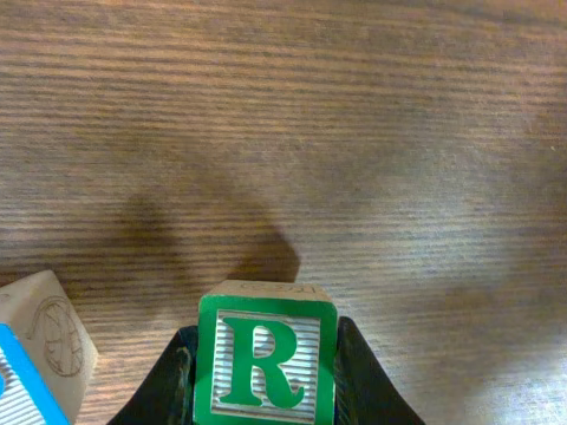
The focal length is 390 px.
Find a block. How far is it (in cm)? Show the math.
Pixel: (268, 322)
Edges: (199, 352), (333, 357)
Apparent size = √((333 − 199)² + (357 − 352)²) = 134 px
Real size ≈ 2.7 cm
Depth = focal length × real size / apparent size = 390 × 2.7 / 134 = 7.9 cm
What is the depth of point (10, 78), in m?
0.095
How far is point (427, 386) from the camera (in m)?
0.139
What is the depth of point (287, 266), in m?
0.119
